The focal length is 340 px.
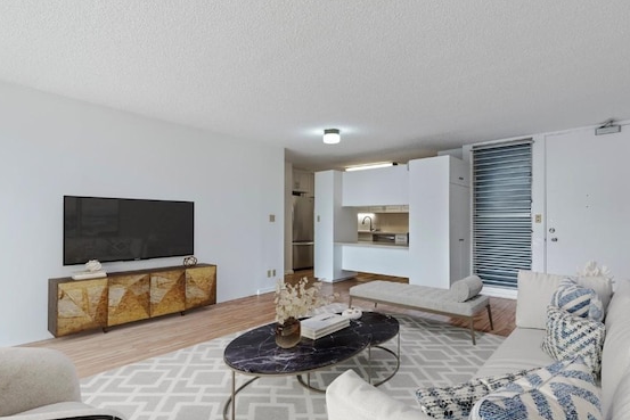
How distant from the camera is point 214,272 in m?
4.45

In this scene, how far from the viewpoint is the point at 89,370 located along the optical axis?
264 cm

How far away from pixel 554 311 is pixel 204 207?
4140 millimetres

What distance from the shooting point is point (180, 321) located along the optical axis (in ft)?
13.1

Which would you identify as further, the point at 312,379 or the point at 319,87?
the point at 319,87

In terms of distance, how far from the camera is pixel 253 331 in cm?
253

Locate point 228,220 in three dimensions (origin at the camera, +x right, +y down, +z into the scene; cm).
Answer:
(-132, 16, 508)

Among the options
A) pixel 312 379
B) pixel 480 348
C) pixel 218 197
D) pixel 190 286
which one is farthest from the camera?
pixel 218 197

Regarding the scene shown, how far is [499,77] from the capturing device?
3.02 m

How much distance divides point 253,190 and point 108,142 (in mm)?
2139

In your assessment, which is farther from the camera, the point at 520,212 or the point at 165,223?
the point at 520,212

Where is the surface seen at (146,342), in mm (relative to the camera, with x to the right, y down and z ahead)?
(-1680, 1318, 3292)

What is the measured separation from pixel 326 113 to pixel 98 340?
343cm

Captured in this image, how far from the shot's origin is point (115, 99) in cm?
357

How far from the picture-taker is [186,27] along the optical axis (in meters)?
2.22

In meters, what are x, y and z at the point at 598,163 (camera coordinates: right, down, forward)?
(3.85, -0.63, 4.60)

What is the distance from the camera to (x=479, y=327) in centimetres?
375

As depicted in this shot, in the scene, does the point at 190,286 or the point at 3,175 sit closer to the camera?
the point at 3,175

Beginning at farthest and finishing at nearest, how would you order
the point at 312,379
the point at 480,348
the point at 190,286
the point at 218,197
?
the point at 218,197 > the point at 190,286 > the point at 480,348 > the point at 312,379

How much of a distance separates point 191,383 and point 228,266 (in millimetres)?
2659

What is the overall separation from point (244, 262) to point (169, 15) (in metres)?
3.77

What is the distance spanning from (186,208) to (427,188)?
372cm

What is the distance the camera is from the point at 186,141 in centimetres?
459
